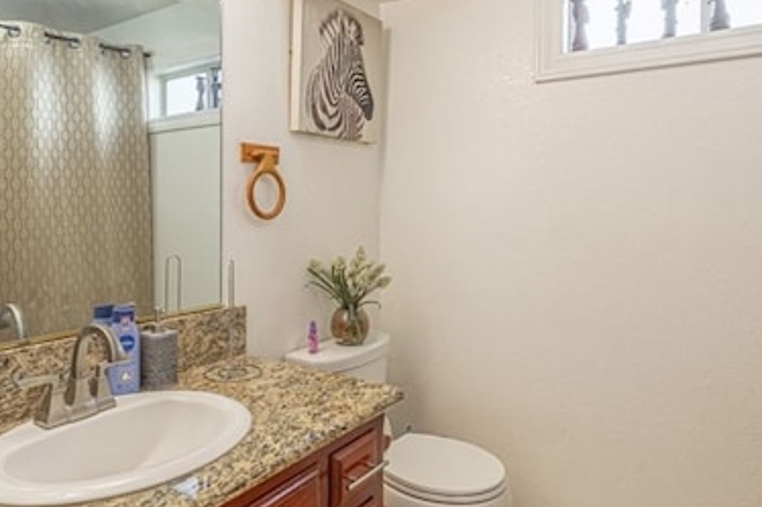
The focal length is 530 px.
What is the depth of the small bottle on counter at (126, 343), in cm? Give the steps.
Edge pixels: (127, 302), (125, 394)
Real size ≈ 21.3 cm
Apparent size = sqrt((127 - 125)^2 + (394 - 302)^2) = 92 px
Depth = focal length * real size / apparent size = 530 * 21.3 / 92 = 122.7 cm
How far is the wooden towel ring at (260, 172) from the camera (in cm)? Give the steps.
Edge pixels: (258, 143), (270, 221)
Real size ≈ 24.9 cm
Apparent size = sqrt((270 - 258)^2 + (221 - 143)^2) = 79 px
Depth = focal length * real size / apparent size = 530 * 24.9 / 79 = 167.1 cm
